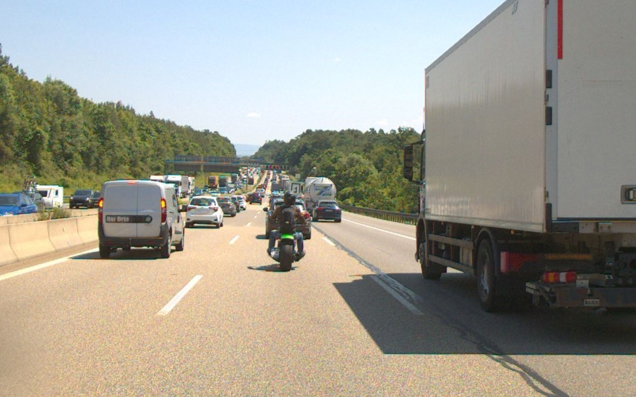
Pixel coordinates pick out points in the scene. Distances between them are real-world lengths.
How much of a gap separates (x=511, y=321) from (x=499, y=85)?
9.67 feet

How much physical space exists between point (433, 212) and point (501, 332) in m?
6.03

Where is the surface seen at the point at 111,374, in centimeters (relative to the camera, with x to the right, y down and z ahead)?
(-180, 146, 768)

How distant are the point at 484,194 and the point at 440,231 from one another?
150 inches

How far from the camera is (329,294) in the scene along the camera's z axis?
1441 centimetres

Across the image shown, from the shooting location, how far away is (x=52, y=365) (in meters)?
8.07

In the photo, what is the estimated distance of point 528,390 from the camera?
286 inches

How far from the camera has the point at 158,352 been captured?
8845mm

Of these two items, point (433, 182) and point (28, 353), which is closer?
point (28, 353)

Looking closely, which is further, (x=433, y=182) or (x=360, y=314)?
(x=433, y=182)

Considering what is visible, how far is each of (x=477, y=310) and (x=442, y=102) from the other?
4.29 meters

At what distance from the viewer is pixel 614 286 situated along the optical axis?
9649mm

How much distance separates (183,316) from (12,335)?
7.85 feet

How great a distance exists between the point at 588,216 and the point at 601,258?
554 millimetres

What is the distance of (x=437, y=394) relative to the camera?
7138 millimetres

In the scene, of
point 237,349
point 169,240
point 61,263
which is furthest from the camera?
point 169,240

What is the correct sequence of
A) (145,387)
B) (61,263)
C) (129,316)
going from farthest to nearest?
(61,263), (129,316), (145,387)

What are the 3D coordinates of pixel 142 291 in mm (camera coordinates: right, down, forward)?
(-2899, 1465, 14630)

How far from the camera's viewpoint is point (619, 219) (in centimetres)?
908

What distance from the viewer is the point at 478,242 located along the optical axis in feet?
43.5

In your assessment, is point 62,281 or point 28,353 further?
point 62,281

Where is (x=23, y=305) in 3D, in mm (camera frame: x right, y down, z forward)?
(-4236, 1461, 12659)

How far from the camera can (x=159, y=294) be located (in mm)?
14098
